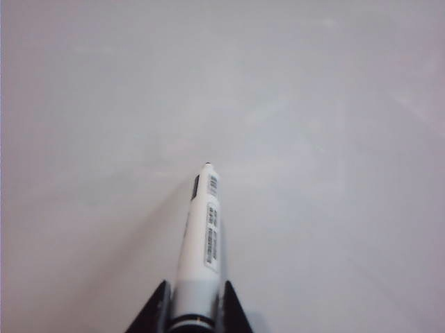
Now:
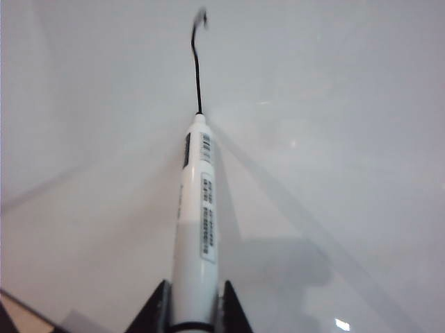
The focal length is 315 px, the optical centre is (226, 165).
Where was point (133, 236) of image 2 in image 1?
out of view
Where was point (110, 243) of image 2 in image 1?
out of view
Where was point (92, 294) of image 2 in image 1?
out of view
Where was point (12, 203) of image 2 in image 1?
out of view
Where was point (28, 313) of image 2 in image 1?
out of view
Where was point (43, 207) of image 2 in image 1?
out of view
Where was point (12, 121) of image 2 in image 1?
out of view
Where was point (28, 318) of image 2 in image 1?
out of view
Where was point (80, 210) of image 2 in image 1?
out of view
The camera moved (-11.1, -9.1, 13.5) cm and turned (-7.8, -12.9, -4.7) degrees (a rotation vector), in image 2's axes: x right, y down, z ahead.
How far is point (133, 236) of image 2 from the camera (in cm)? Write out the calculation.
In image 1: out of view, so can't triangulate
Depth by eye ≈ 31.0 cm
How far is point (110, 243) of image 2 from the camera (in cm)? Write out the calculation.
In image 1: out of view, so can't triangulate
Depth by eye ≈ 33.0 cm
